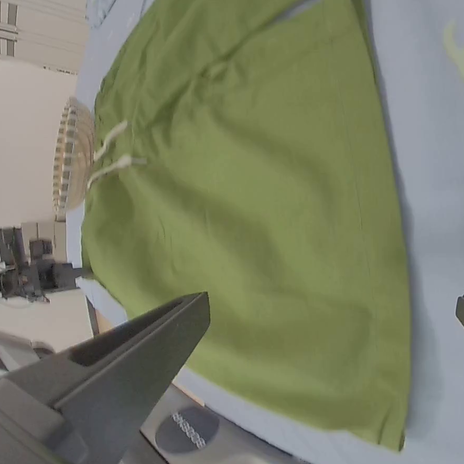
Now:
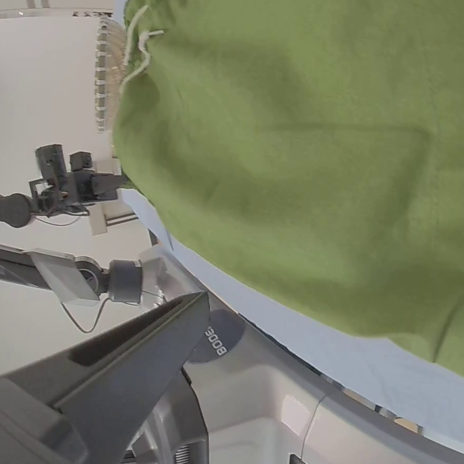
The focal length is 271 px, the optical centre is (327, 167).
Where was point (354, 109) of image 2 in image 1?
[321, 291]
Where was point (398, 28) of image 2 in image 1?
[351, 249]
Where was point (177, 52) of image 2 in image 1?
[163, 190]
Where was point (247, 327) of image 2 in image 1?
[221, 424]
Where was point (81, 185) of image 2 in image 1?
[42, 274]
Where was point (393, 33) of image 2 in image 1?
[348, 251]
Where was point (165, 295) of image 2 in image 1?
hidden
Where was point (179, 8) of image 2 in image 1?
[162, 144]
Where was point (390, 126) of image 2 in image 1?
[345, 307]
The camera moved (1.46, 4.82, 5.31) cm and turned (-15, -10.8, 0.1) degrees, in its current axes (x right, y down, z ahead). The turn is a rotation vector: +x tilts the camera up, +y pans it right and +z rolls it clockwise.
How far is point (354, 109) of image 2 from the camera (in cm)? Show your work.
In image 1: (321, 291)
Lens distortion: too large to triangulate
Depth by eye ≈ 9.3 cm
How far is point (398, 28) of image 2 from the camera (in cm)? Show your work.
In image 1: (351, 249)
Lens distortion: too large to triangulate
Depth by eye ≈ 7.7 cm
